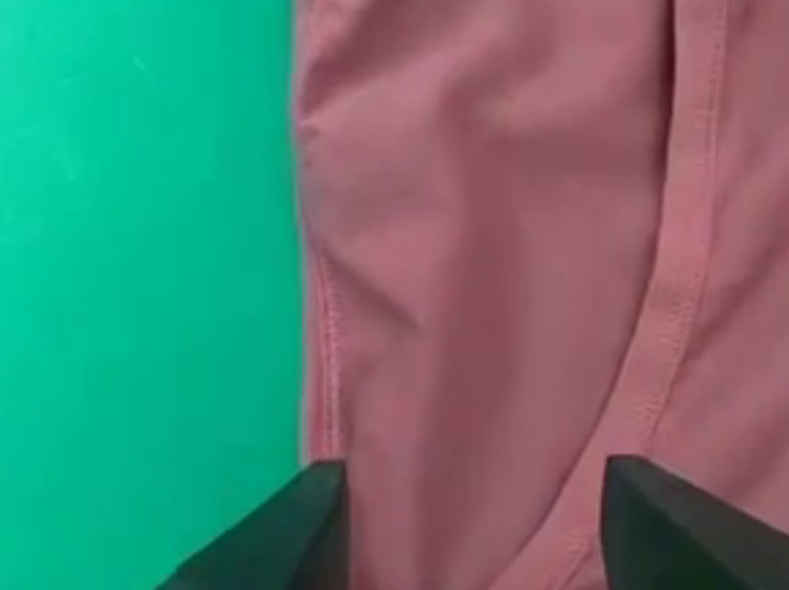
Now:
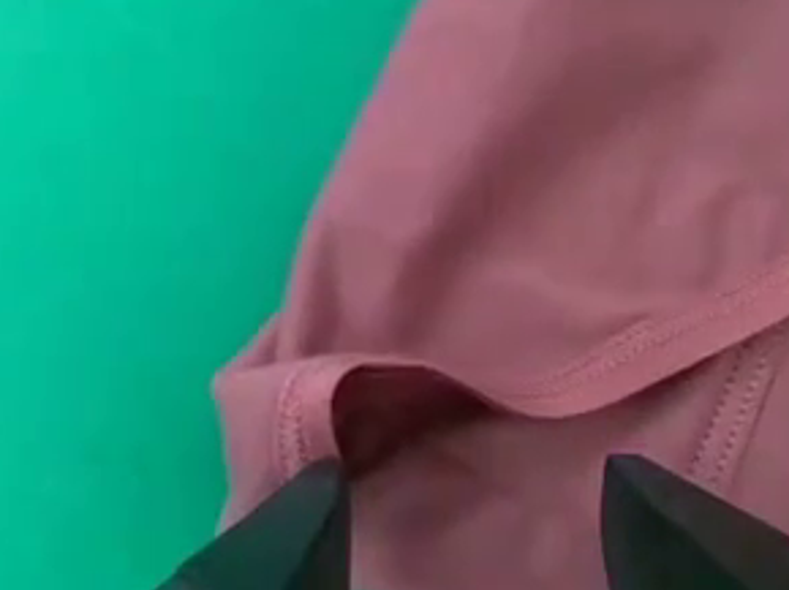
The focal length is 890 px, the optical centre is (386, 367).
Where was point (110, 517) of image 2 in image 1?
out of view
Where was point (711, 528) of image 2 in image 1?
on the gripper
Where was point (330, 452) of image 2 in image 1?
on the gripper
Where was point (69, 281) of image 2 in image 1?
[218, 464]
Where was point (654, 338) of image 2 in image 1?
hidden
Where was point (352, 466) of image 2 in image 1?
moved
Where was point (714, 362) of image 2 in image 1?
hidden
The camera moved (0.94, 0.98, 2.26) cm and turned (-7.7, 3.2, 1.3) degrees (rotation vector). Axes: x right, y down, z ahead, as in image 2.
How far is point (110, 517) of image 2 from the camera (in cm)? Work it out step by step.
In image 1: out of view, so can't triangulate
Estimated depth ≈ 13.4 cm
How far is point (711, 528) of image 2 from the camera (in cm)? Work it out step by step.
In image 1: it moves with the camera, so can't triangulate
Estimated depth ≈ 8.4 cm
